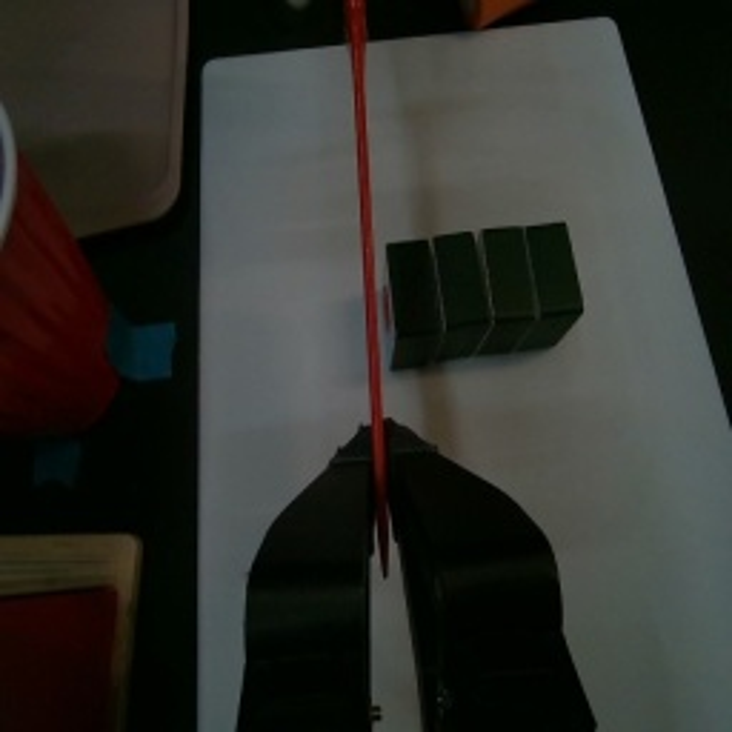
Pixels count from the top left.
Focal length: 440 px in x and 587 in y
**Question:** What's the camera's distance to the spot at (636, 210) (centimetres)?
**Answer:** 25.2 cm.

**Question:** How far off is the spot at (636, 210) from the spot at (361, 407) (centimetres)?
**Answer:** 18.1 cm.

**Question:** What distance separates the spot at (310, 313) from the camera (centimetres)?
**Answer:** 23.8 cm.

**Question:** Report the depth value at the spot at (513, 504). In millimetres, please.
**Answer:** 86 mm.

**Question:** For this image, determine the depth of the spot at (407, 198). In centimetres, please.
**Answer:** 25.5 cm.

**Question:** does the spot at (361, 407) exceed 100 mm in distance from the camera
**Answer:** Yep.

